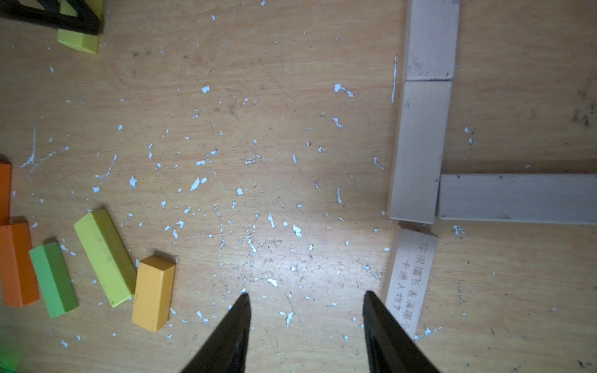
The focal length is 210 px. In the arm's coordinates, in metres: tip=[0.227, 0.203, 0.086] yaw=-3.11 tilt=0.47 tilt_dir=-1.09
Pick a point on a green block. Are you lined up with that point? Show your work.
Green block: at (113, 266)
Where the gripper would land: (322, 246)
Error right in the image ≈ -0.204 m
Error up in the image ≈ -0.030 m
Image right, in the arm's axes = (cos(yaw), sin(yaw)) = (cos(-3.11), sin(-3.11)) = (-1.000, -0.032)
Image up, in the arm's axes = (-sin(yaw), cos(yaw)) = (0.032, -1.000)
Move = error right * image right + error up * image up = -0.204 * (-1.000, -0.032) + (-0.030) * (0.032, -1.000) = (0.203, 0.037) m
Goal = tip + move = (0.227, 0.203) + (0.203, 0.037) = (0.430, 0.240) m
Distance to move = sqrt(0.203^2 + 0.037^2) = 0.206 m
Lined up (within 0.02 m)? 0.206 >= 0.02, so no
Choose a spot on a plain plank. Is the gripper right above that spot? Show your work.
Plain plank: at (533, 200)
Where the gripper would land: (322, 246)
Error right in the image ≈ 0.132 m
Error up in the image ≈ 0.043 m
Image right, in the arm's axes = (cos(yaw), sin(yaw)) = (cos(-3.11), sin(-3.11)) = (-1.000, -0.032)
Image up, in the arm's axes = (-sin(yaw), cos(yaw)) = (0.032, -1.000)
Move = error right * image right + error up * image up = 0.132 * (-1.000, -0.032) + 0.043 * (0.032, -1.000) = (-0.131, -0.047) m
Goal = tip + move = (0.227, 0.203) + (-0.131, -0.047) = (0.096, 0.156) m
Distance to move = sqrt((-0.131)^2 + (-0.047)^2) = 0.139 m
Lined up (within 0.02 m)? 0.139 >= 0.02, so no
